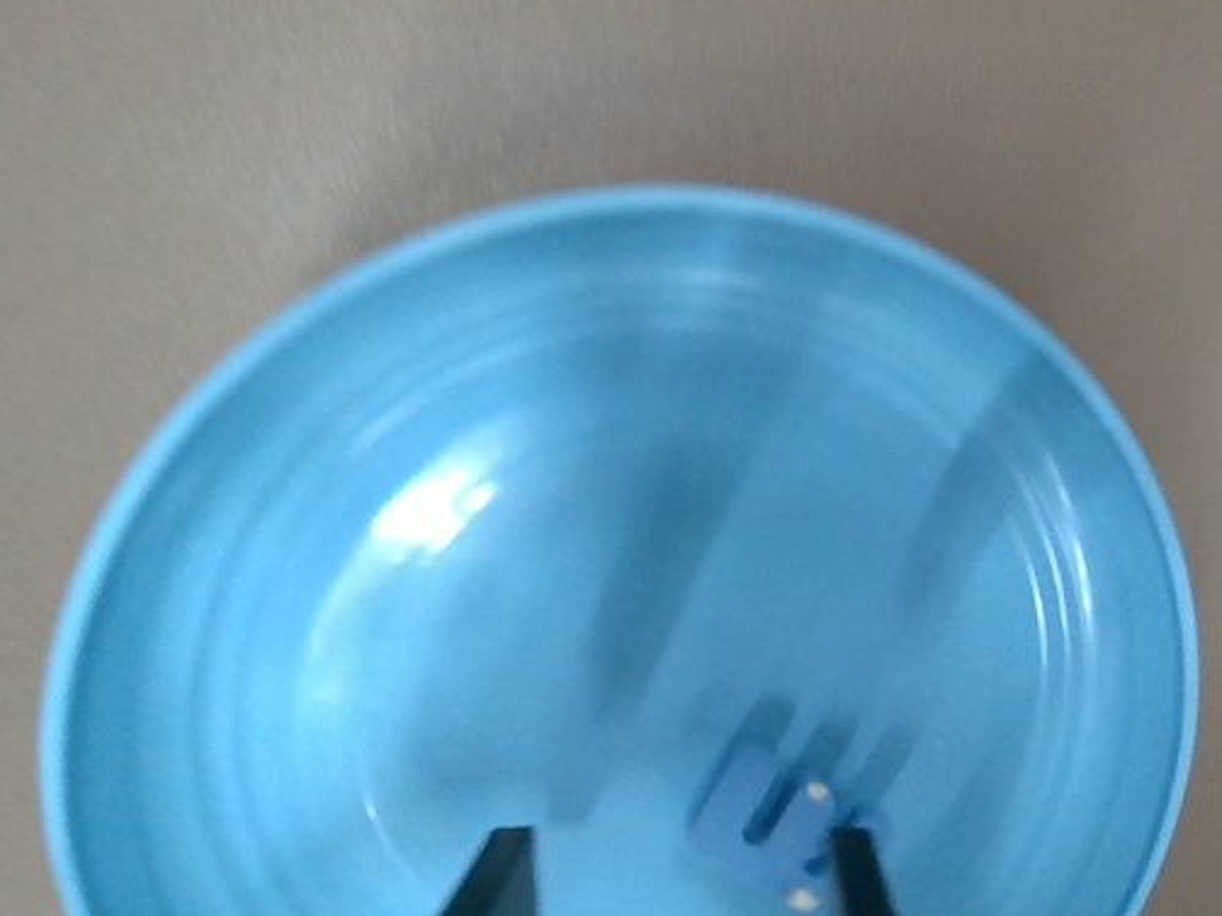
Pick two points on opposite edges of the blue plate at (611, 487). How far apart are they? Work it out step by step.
Physical size ~ 18.7 cm
Edge pixels: (57, 639), (1194, 639)
Size in the image = 1194 - 57 = 1137 px
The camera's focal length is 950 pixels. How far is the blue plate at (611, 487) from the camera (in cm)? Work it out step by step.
Distance = focal length * physical size / size in the image = 950 * 18.7 / 1137 = 15.6 cm
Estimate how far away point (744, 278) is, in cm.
15.5
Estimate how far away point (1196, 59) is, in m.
0.180
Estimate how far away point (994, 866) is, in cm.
19.5
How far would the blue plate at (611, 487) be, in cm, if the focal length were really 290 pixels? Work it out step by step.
Distance = focal length * physical size / size in the image = 290 * 18.7 / 1137 = 4.8 cm
